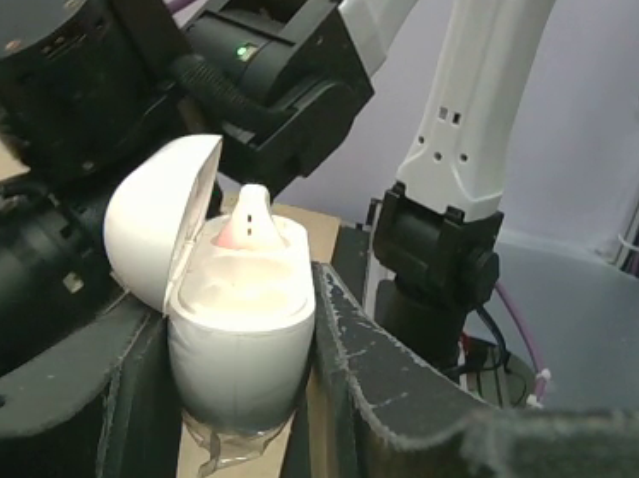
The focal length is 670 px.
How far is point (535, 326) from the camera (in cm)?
61.9
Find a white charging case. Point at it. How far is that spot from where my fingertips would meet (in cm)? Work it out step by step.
Where the fingertips would meet: at (247, 279), depth: about 14.8 cm
White charging case: at (236, 304), depth: about 10.6 cm
Ahead = object depth - fingertip depth = 10.6 - 14.8 = -4.2 cm
Right of the fingertips: about 0.1 cm
Down from the fingertips: about -0.3 cm
Straight-line distance = sqrt(ahead^2 + right^2 + down^2) = sqrt((-4.2)^2 + 0.1^2 + (-0.3)^2) = 4.2 cm
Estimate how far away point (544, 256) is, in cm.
75.6
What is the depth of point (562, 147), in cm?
75.1
